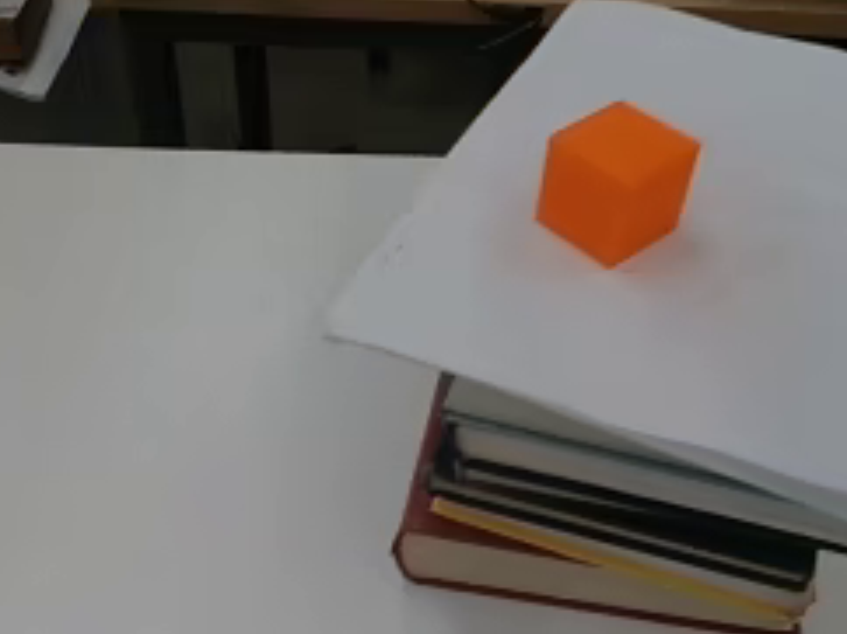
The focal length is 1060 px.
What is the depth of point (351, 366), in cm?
59.1
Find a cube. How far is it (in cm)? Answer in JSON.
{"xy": [621, 166], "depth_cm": 38.5}
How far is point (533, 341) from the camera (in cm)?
37.6
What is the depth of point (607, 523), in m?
0.423
